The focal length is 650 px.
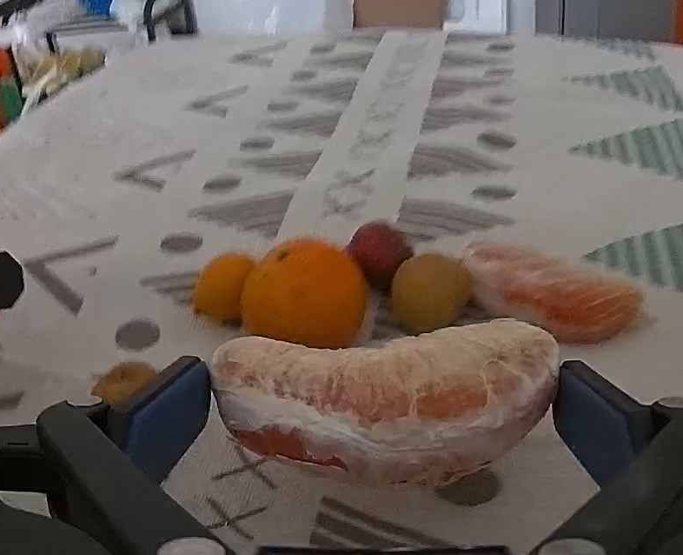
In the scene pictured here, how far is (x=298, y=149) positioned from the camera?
325 millimetres

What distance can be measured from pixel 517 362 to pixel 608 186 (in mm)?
173

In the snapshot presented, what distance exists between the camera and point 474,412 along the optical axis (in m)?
0.12

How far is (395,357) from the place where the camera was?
0.12m

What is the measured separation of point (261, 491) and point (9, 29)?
2.06 meters

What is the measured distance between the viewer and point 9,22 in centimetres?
169.0

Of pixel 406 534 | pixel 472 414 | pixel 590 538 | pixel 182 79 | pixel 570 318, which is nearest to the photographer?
pixel 590 538

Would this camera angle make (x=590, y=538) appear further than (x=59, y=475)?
No

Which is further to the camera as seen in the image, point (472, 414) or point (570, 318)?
point (570, 318)

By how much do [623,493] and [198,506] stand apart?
0.445 ft

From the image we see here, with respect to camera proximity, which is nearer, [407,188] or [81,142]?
[407,188]

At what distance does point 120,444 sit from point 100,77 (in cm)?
43.7

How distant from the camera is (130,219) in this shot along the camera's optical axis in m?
0.28

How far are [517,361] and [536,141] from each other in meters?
0.21

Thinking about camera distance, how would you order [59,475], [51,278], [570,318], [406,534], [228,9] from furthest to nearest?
[228,9] → [51,278] → [570,318] → [406,534] → [59,475]

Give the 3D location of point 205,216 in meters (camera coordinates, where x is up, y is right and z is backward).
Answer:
(0.026, -0.059, -0.278)

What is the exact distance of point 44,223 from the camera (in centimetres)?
29.4

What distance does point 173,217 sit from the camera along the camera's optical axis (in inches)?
11.11

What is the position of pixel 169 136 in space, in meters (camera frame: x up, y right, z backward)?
(0.079, -0.099, -0.356)

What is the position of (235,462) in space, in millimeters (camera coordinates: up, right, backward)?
(-55, -32, -186)

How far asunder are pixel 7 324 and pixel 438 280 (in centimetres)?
17.2

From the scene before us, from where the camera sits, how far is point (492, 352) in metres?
0.12

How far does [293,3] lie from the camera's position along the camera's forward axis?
1.48 m
